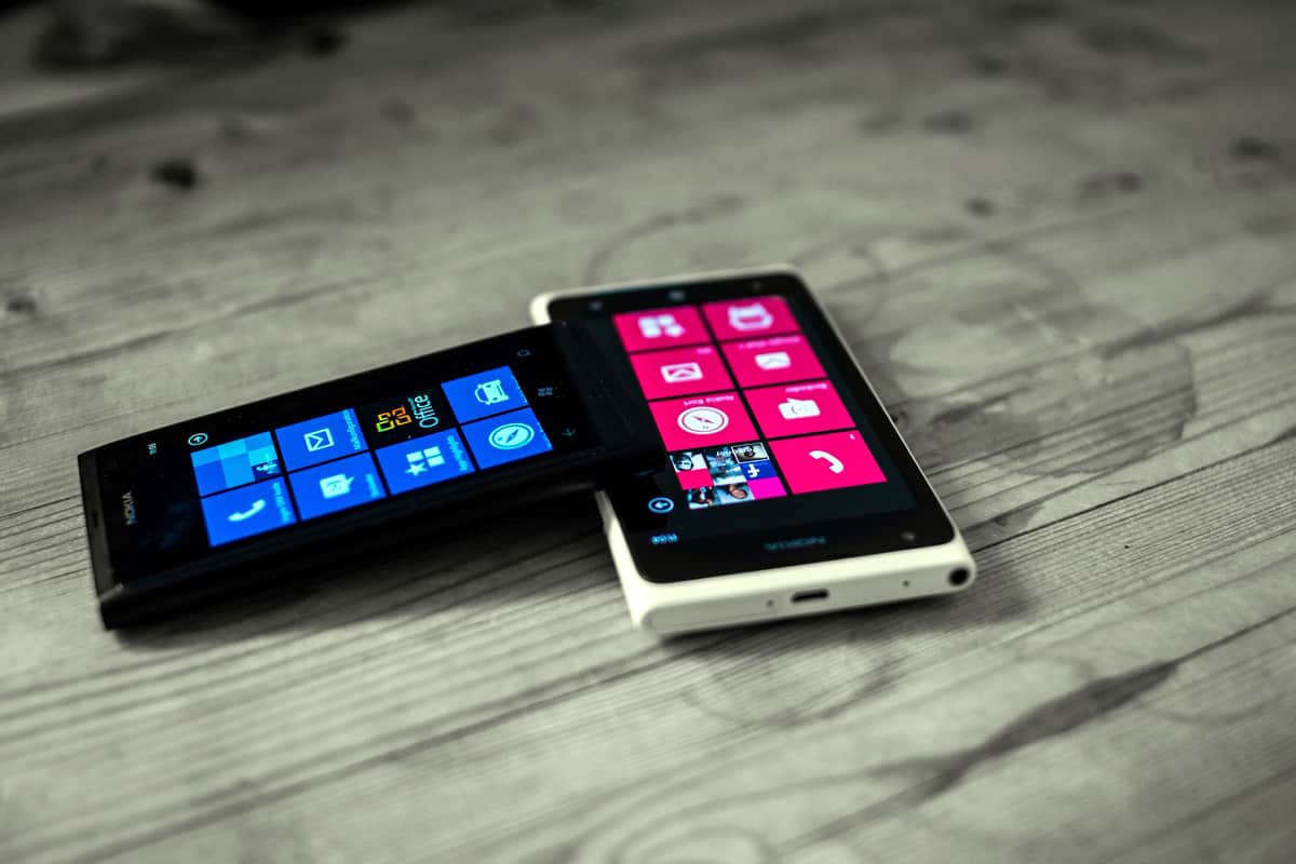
### 20 cm wide hole, the white smartphone at (757, 457) pass or not
True or false?
True.

### How far do you reckon the black smartphone at (351, 468) is from the white smartphone at (757, 457)?
8.4 cm.

### If you measured the black smartphone at (351, 468) with a tape, what would you get along its longest side?
11.1 cm.

